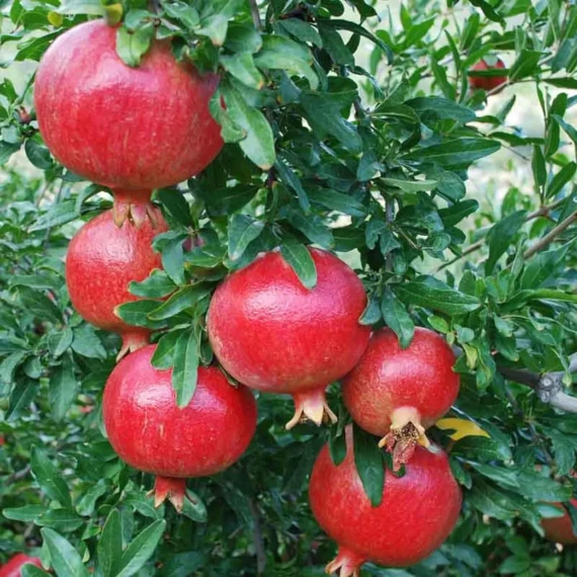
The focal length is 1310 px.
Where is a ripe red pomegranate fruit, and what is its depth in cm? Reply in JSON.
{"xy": [124, 113], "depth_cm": 63.0}
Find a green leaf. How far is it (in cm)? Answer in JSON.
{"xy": [455, 152], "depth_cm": 77.7}
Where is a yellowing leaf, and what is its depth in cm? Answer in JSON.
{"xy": [461, 428], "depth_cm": 81.9}
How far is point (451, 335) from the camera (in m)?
0.715
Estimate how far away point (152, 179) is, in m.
0.652
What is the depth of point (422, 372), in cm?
70.3
